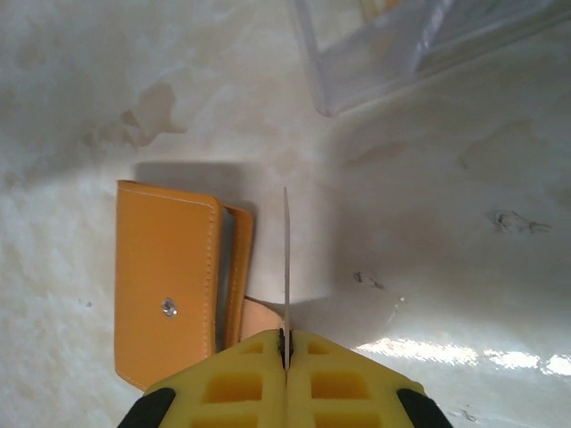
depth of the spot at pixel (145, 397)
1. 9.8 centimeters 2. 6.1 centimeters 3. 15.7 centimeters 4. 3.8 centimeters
2. 6.1 centimeters

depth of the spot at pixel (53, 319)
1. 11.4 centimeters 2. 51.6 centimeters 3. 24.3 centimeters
3. 24.3 centimeters

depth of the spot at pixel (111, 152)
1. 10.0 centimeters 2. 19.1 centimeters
2. 19.1 centimeters

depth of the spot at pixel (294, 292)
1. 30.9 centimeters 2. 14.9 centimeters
2. 14.9 centimeters

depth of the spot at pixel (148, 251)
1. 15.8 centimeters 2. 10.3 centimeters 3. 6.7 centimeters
1. 15.8 centimeters

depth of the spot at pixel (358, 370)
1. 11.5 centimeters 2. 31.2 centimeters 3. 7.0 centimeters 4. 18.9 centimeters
3. 7.0 centimeters

